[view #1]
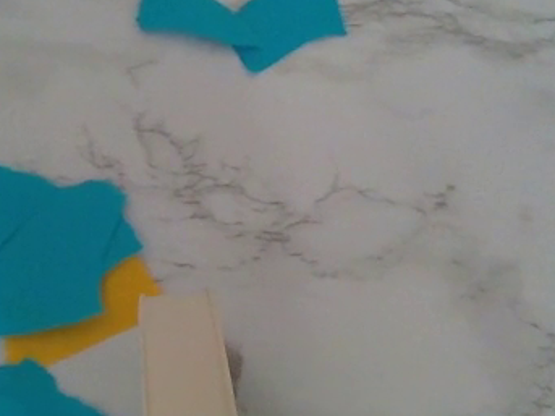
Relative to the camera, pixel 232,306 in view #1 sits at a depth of 10 in.
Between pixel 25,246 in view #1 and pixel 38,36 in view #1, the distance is 4 in.
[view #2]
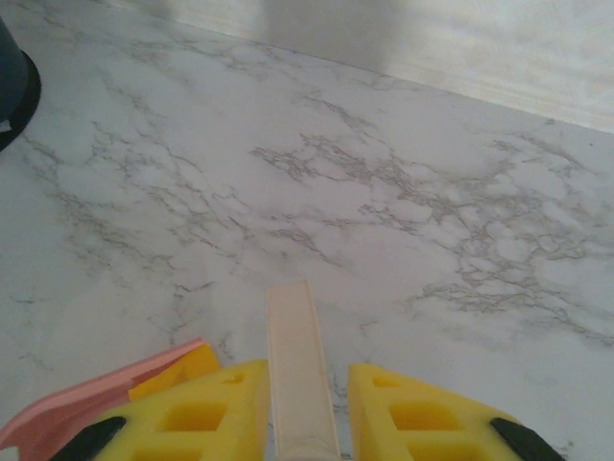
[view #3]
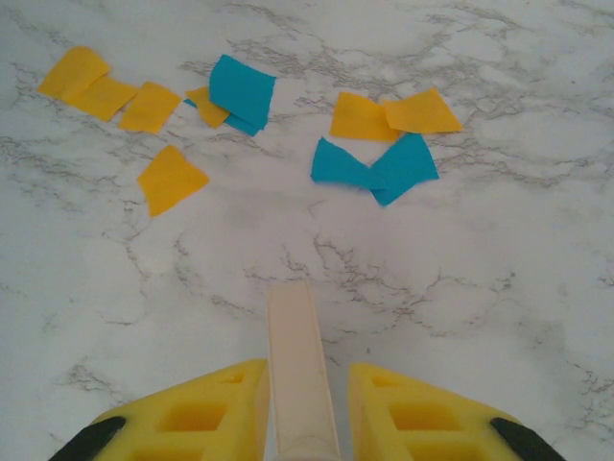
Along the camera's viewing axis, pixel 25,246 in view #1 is 10 in out.
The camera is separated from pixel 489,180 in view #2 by 15 in.
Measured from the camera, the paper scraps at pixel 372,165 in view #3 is 12 in away.
